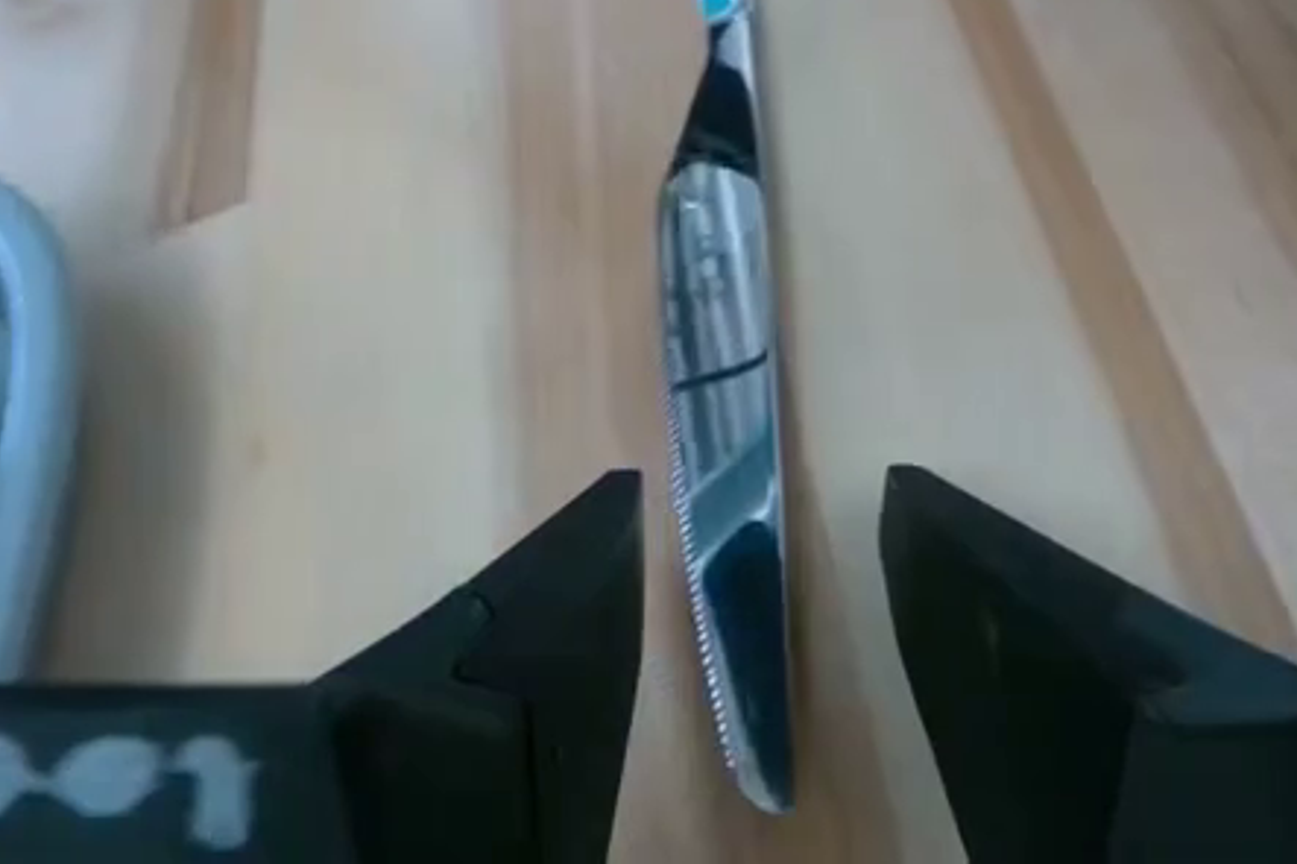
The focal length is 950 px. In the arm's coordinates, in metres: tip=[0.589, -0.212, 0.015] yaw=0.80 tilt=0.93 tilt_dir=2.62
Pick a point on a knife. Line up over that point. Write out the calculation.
Knife: at (715, 367)
Going straight down, the gripper lands at: (785, 528)
Error right in the picture ≈ -0.007 m
Error up in the picture ≈ 0.021 m
Picture right, in the arm's axes = (cos(yaw), sin(yaw)) = (cos(0.80), sin(0.80)) = (0.697, 0.717)
Picture up, in the arm's axes = (-sin(yaw), cos(yaw)) = (-0.717, 0.697)
Move = error right × picture right + error up × picture up = -0.007 × (0.697, 0.717) + 0.021 × (-0.717, 0.697) = (-0.020, 0.010) m
Target = tip + move = (0.589, -0.212) + (-0.020, 0.010) = (0.569, -0.202) m
Length of the move = √((-0.020)² + 0.010²) = 0.022 m
Already lined up (within 0.02 m)? 0.022 ≥ 0.02, so no
